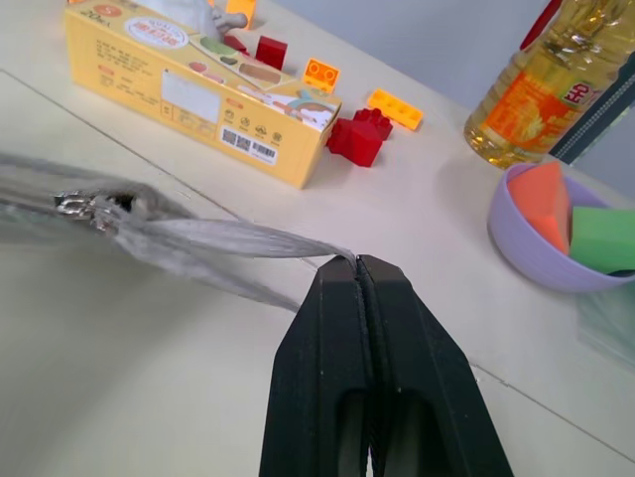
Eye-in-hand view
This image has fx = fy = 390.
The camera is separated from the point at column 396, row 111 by 447 millimetres.
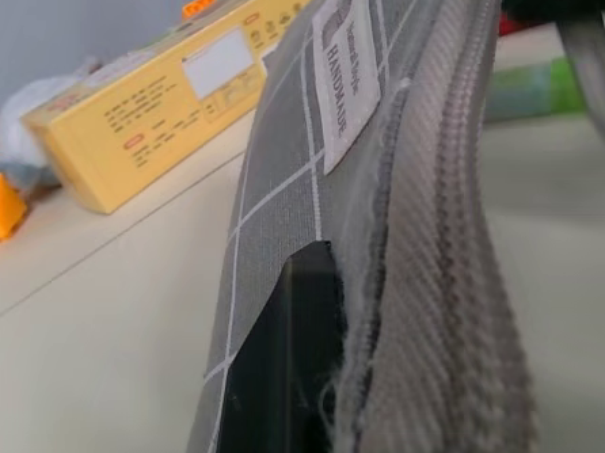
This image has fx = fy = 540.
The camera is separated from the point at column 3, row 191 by 331 millimetres.
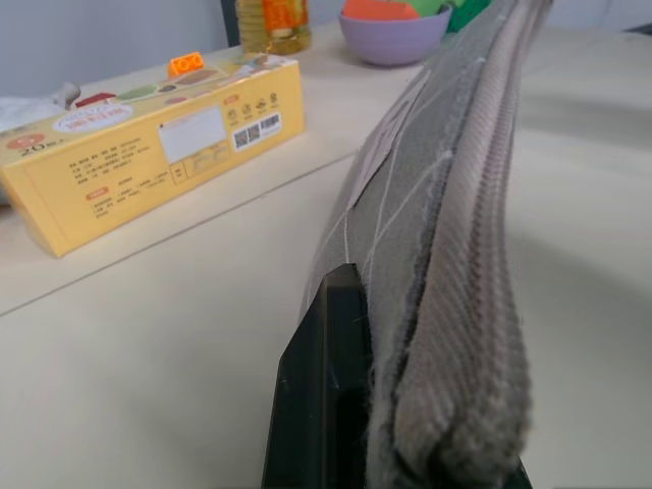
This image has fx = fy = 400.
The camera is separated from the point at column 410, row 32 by 432 millimetres.
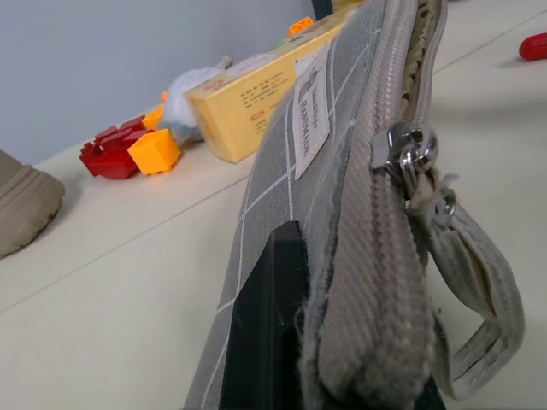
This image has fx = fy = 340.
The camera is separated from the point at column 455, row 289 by 72 millimetres.
